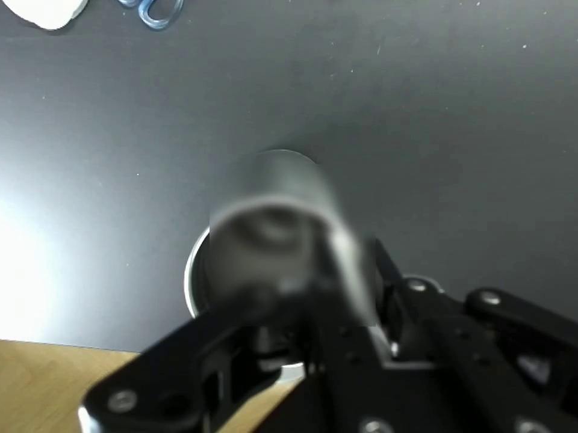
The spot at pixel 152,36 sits 397 mm from the camera.
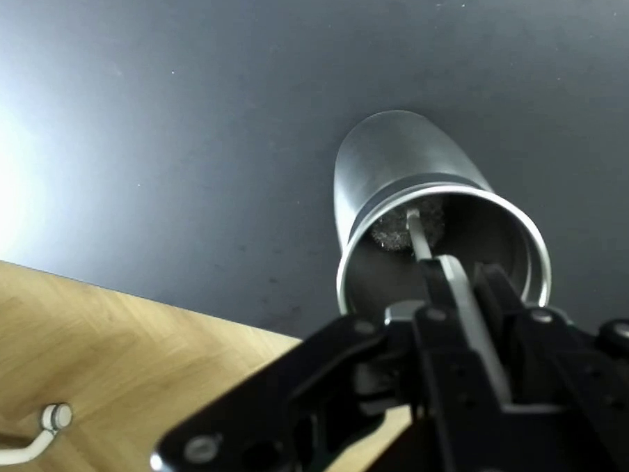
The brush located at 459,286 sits 150 mm from the camera.
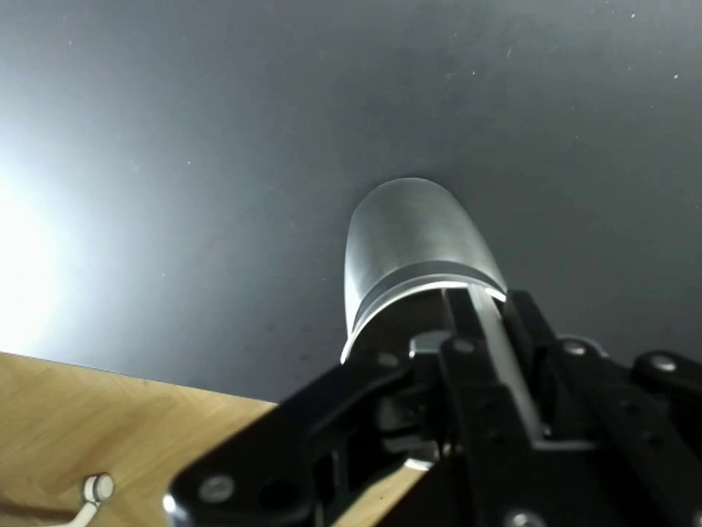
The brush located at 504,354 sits 146 mm from the camera.
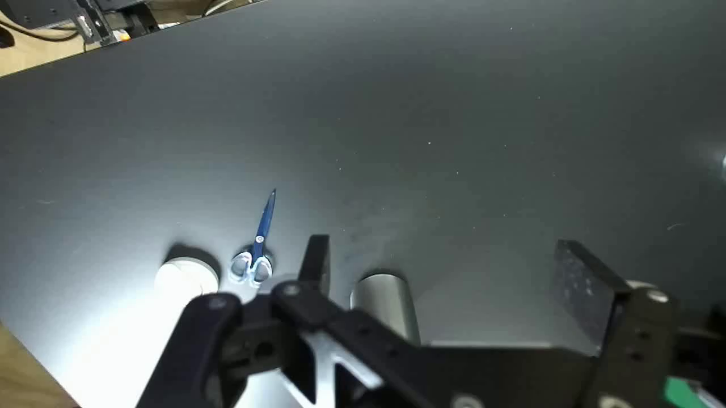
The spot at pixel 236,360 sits 111 mm from the camera.
